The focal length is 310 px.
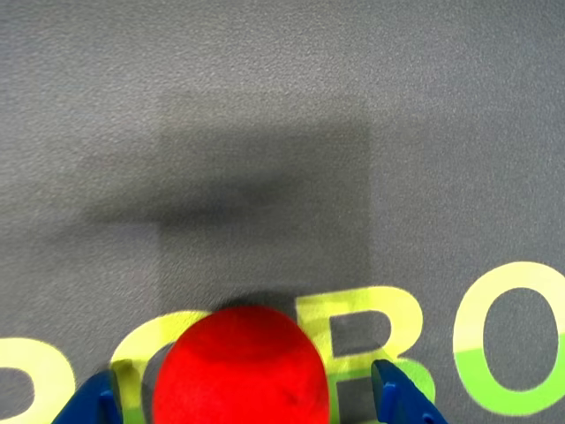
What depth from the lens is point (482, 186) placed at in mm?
88

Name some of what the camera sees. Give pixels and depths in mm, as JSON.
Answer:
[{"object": "green lettering", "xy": [493, 339], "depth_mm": 88}]

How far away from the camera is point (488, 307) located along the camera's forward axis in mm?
88

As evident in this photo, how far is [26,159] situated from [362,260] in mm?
89

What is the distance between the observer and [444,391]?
0.086m

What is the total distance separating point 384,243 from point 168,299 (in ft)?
0.194

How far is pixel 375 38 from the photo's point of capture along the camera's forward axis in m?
0.085

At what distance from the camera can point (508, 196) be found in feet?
0.293

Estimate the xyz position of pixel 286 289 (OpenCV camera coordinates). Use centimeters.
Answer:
(0.1, 1.9, 8.1)

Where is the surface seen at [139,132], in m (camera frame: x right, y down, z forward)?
(-0.036, -0.021, 0.078)

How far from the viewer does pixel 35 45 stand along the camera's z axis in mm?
75

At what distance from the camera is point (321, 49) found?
83 mm

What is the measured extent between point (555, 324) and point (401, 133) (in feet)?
0.242

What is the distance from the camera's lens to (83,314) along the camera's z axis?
0.076 meters

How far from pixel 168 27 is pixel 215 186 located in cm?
4.2
